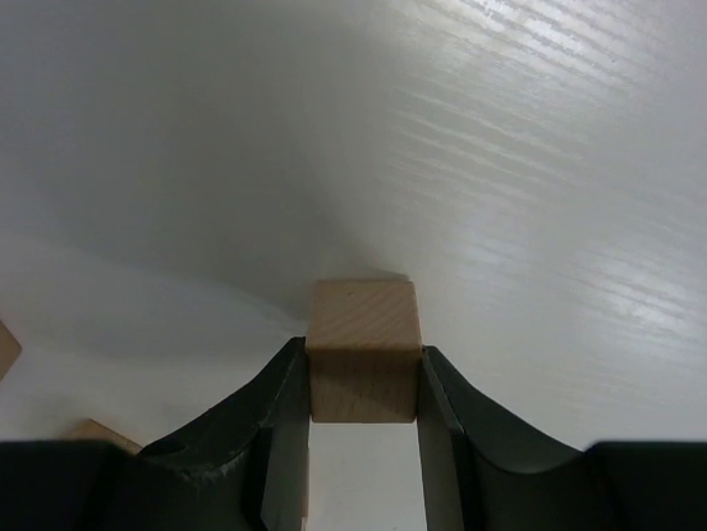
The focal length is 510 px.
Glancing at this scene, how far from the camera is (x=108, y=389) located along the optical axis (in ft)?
0.557

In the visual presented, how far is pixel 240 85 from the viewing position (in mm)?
117

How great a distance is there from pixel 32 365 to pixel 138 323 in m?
0.040

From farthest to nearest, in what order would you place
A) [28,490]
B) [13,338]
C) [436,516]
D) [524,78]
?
[13,338]
[524,78]
[436,516]
[28,490]

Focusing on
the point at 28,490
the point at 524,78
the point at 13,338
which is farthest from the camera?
the point at 13,338

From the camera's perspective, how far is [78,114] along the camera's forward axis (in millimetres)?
119

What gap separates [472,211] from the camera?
0.454ft

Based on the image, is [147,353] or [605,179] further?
[147,353]

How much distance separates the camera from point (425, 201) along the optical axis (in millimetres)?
136

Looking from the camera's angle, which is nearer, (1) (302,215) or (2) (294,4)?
(2) (294,4)

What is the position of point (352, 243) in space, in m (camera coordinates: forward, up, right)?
(0.142, 0.006, 0.000)

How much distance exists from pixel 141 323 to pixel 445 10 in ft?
0.396

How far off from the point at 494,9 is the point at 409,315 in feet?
0.245

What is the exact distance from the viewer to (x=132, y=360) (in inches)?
6.41

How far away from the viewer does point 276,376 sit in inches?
4.25

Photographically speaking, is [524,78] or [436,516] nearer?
[436,516]

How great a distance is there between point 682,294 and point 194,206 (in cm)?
15.3

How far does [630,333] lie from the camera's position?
16.7cm

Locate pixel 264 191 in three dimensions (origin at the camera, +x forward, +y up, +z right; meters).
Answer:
(0.132, 0.019, -0.023)

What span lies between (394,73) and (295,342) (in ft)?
0.237

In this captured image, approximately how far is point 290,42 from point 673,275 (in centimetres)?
13.3

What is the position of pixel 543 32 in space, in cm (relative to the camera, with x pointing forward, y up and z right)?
(11.3, 5.3, 4.3)

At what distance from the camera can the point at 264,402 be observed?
3.68 inches
